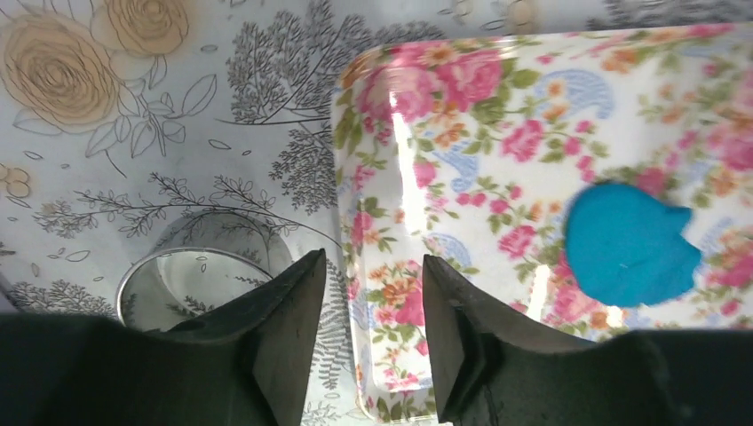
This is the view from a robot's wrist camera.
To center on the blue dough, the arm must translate right.
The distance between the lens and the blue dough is 8 in.
